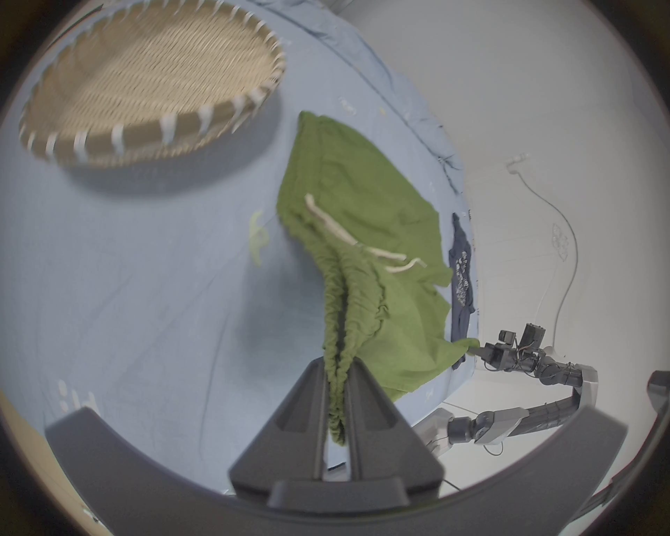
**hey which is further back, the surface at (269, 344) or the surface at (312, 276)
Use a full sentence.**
Depth comparison of the surface at (269, 344) and the surface at (312, 276): the farther is the surface at (312, 276).

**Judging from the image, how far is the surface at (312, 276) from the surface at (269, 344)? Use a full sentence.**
The 3D distance between the surface at (312, 276) and the surface at (269, 344) comes to 3.4 inches.

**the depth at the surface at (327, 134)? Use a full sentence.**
The distance between the lens and the surface at (327, 134) is 9.0 inches.

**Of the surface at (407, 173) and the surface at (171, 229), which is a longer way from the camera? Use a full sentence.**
In this photo, of the surface at (407, 173) and the surface at (171, 229), the more distant one is the surface at (407, 173).

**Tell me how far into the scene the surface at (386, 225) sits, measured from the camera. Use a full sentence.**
Along the camera's viewing axis, the surface at (386, 225) is 10.0 inches out.

